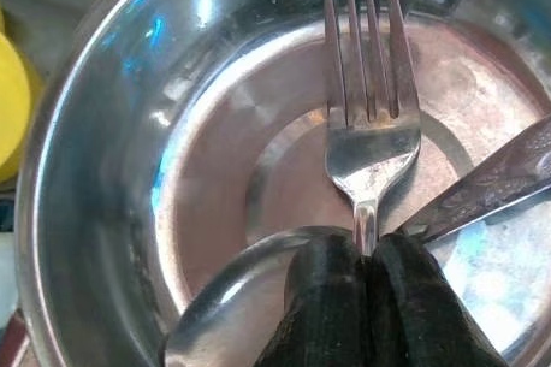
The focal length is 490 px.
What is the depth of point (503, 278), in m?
0.121
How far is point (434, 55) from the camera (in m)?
0.140
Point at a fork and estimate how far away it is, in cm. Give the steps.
Location: (367, 117)
Edge pixels: (328, 109), (419, 108)
Size in pixels = sqrt((419 - 328)**2 + (109 - 108)**2) = 91 px
Actual size ~ 2.6 cm
Distance from the camera = focal length * actual size / size in pixels = 490 * 2.6 / 91 = 14.0 cm
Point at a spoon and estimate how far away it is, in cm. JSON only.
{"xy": [220, 339], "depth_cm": 12.2}
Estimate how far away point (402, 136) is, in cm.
13.1
